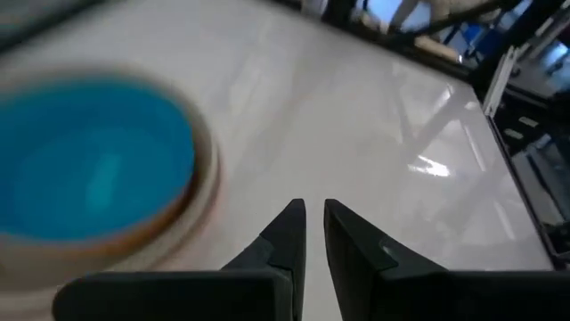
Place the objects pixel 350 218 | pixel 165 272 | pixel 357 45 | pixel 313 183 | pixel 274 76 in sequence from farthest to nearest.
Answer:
pixel 357 45 > pixel 274 76 > pixel 313 183 > pixel 350 218 > pixel 165 272

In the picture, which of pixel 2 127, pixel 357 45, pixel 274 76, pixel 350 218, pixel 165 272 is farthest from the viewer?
pixel 357 45

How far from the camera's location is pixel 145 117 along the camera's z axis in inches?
8.63

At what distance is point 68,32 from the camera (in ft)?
1.16

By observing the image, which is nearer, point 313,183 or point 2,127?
point 2,127

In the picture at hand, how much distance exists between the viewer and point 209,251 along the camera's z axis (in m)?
0.23

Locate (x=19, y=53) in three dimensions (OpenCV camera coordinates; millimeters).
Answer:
(-286, -116, 304)

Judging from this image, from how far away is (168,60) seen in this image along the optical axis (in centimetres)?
38.0

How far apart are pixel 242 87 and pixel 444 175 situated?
31.0cm

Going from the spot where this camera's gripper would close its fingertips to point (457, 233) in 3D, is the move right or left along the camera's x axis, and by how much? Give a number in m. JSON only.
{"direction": "right", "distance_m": 0.188}

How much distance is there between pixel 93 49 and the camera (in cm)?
34.6

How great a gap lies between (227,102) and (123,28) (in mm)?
193

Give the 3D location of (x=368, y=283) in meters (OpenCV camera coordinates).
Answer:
(0.017, 0.026, 0.062)

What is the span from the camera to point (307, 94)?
17.30 inches

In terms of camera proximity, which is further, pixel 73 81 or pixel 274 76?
pixel 274 76

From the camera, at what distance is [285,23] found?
590 millimetres

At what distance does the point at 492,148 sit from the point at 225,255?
0.51 metres

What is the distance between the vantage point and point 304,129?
376 millimetres

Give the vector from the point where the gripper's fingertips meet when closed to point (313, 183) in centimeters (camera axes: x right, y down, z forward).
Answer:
(1.7, 0.3, 20.5)

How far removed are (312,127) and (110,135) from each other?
238 millimetres

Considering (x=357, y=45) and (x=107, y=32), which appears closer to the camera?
(x=107, y=32)

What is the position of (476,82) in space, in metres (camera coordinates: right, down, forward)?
(0.457, -0.195, 0.689)

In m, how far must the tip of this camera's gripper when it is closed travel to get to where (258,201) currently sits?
0.17

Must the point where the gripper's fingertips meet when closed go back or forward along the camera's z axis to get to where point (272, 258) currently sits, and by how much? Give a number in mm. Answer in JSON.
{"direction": "back", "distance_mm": 46}

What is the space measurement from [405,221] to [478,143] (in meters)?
0.30

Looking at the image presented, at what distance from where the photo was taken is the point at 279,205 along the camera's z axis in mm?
280

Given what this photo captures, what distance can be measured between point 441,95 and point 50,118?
0.64 meters
